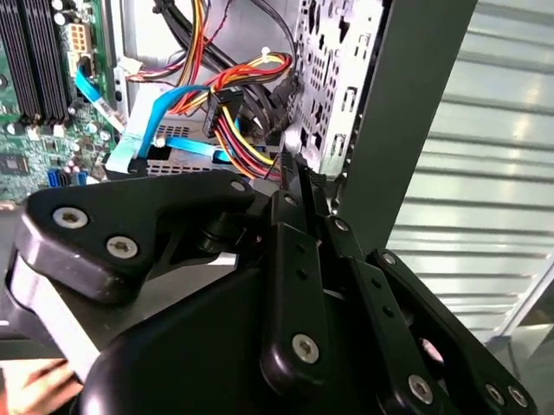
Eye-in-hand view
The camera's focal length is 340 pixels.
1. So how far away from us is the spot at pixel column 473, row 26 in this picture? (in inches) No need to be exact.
12 in
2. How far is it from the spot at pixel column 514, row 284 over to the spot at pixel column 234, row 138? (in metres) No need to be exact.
0.55 m
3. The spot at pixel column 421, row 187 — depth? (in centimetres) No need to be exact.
40 cm
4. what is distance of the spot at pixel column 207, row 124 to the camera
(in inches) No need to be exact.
6 in
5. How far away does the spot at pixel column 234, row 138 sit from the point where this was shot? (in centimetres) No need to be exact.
16 cm
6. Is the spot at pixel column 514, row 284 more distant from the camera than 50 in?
nope
